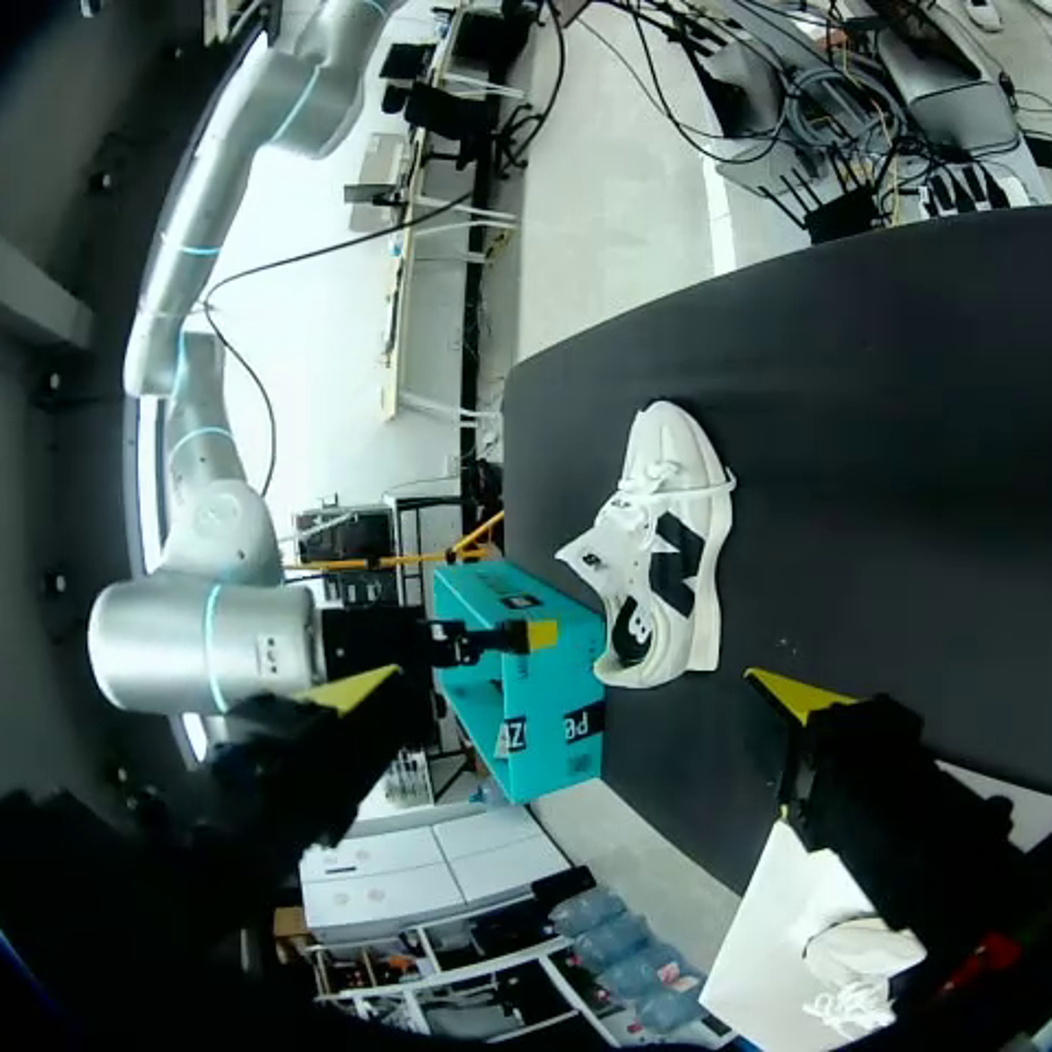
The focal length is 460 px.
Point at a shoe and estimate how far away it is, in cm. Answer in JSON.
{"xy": [647, 557], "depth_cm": 41.7}
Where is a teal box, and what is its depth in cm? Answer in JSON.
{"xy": [529, 711], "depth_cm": 58.8}
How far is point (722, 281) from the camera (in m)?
0.41
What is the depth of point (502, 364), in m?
2.95
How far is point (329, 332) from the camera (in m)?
2.77
